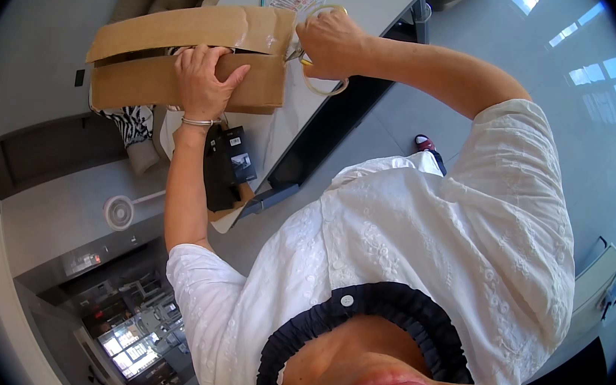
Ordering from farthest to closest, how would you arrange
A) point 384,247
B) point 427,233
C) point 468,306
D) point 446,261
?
1. point 384,247
2. point 427,233
3. point 446,261
4. point 468,306

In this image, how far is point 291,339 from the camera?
0.511 feet

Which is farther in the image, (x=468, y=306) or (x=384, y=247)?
(x=384, y=247)

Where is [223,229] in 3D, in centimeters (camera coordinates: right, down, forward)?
(-38.7, 16.7, 99.0)

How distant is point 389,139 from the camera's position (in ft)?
3.961

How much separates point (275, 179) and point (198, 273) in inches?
45.00

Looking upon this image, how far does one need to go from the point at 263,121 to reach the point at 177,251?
54.7cm

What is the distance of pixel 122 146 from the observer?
5.346ft

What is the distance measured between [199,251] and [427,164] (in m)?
0.392

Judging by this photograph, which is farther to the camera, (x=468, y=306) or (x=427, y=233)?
(x=427, y=233)

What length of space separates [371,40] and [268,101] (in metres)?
0.177

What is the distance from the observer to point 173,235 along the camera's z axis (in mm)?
290

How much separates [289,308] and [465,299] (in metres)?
0.141

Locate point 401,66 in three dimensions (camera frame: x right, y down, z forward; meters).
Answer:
(0.096, -0.129, 0.197)

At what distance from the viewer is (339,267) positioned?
0.670ft

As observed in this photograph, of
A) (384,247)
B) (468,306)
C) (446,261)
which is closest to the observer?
(468,306)

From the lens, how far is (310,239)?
9.91 inches

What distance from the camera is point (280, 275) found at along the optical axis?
0.225 m

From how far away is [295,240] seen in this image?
25.6 centimetres

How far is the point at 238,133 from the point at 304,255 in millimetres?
570

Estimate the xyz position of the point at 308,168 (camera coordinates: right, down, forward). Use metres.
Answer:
(0.002, -0.156, 1.480)

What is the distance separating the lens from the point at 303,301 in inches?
7.38

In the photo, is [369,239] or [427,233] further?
[369,239]
